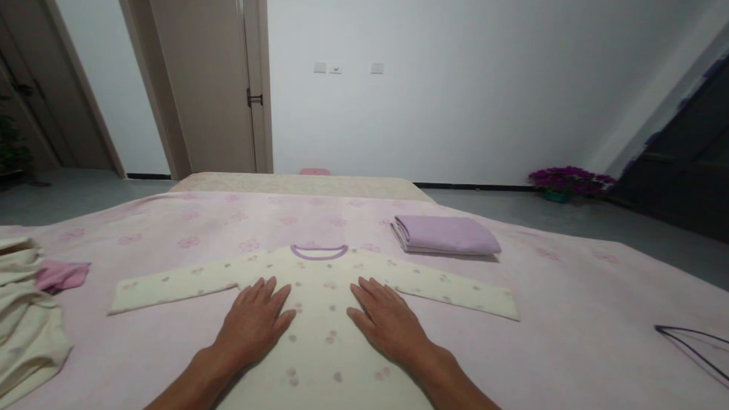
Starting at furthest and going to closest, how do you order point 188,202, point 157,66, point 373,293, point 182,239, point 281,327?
point 157,66 > point 188,202 > point 182,239 > point 373,293 > point 281,327

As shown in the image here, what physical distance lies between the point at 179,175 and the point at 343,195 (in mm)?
1911

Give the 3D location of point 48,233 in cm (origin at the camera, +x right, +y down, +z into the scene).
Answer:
(-81.2, 10.6, 46.8)

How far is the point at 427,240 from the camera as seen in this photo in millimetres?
609

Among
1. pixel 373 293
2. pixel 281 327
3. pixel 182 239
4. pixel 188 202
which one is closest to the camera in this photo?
pixel 281 327

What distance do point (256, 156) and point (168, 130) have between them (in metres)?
0.76

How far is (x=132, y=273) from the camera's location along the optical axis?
1.364 ft

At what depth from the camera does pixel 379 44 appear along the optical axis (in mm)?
1369

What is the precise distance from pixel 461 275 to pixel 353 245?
24.2 cm

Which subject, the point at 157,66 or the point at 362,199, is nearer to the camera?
the point at 362,199

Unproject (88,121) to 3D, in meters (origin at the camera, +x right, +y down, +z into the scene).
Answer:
(-2.305, -0.912, 1.441)

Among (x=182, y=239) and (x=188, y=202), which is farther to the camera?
(x=188, y=202)

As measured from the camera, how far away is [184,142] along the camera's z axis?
1.76 meters

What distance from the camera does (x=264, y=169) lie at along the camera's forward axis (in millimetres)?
2004

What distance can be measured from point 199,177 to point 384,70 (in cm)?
148.4

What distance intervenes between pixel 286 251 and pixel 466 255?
43.5 cm

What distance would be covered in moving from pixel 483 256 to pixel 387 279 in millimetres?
273

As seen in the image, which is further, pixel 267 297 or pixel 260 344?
pixel 267 297

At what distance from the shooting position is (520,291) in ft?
1.87

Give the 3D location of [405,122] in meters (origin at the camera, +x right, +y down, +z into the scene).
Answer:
(0.274, -0.759, 1.621)

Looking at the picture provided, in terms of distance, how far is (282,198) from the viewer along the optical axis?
2.637 ft

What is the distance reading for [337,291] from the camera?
476 mm

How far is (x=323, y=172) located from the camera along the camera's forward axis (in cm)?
175.5
